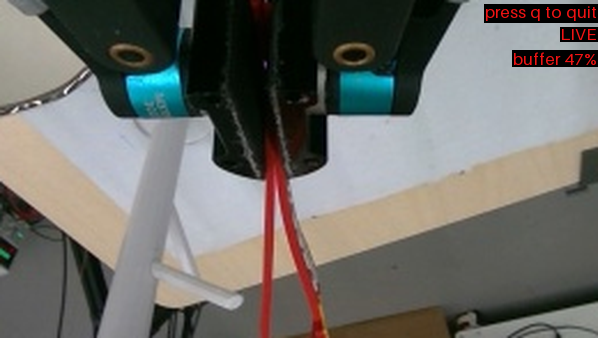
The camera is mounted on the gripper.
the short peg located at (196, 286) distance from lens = 214 mm
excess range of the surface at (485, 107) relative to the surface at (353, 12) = 289 mm
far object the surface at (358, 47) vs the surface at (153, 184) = The surface at (153, 184)
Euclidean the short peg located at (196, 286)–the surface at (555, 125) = 291 mm
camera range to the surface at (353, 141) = 367 mm
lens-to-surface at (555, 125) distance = 364 mm
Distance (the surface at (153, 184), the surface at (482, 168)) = 274 mm
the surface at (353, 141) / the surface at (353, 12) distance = 309 mm
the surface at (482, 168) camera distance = 416 mm
